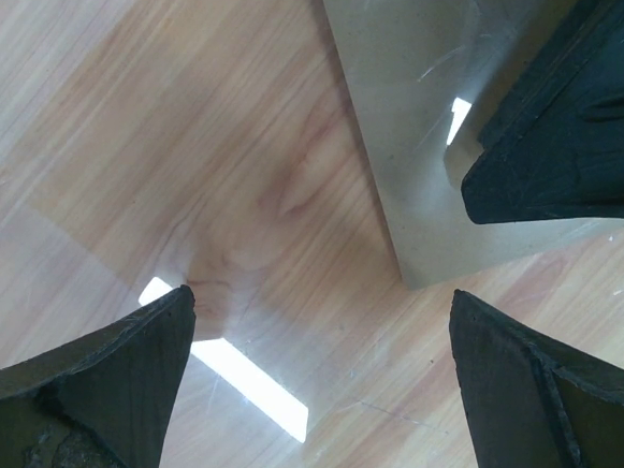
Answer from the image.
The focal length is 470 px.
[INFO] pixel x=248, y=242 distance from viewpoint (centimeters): 17.2
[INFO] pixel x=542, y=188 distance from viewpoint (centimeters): 10.7
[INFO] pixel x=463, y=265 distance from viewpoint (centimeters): 17.2
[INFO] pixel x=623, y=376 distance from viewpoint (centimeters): 8.3
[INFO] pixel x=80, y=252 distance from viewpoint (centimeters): 17.3
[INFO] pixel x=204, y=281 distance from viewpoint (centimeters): 17.5
